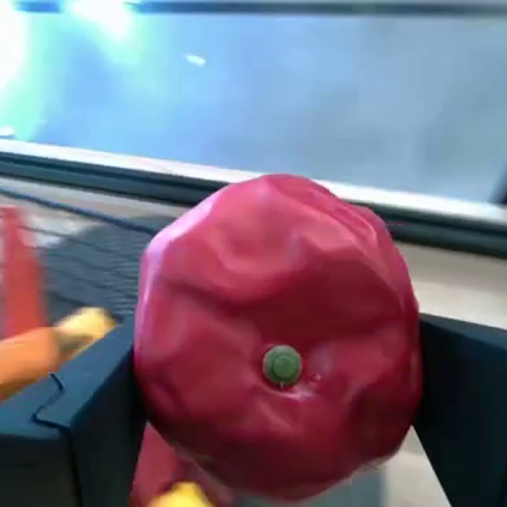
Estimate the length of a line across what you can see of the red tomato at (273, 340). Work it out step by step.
True size ≈ 5.1 cm
Edges: (134, 340), (418, 340)
Size in the image = 418 - 134 = 284 px
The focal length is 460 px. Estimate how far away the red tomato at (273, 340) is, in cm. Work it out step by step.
Depth = focal length * true size / size in the image = 460 * 5.1 / 284 = 8.3 cm
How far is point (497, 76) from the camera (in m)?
1.48
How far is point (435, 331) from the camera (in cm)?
8.4
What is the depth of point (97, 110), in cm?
179.1
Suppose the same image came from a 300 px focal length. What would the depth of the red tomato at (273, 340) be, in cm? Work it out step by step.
Depth = focal length * true size / size in the image = 300 * 5.1 / 284 = 5.4 cm
